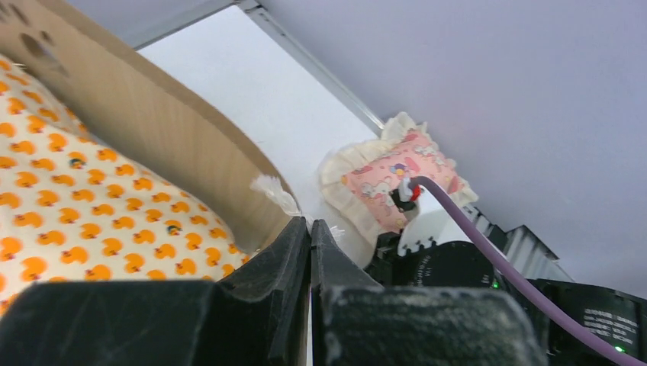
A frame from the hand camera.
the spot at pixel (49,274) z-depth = 23.3 cm
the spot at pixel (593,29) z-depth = 39.3 cm
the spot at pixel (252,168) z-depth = 25.5 cm
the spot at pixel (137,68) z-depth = 22.7 cm
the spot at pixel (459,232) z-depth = 29.8 cm
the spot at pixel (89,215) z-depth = 27.0 cm
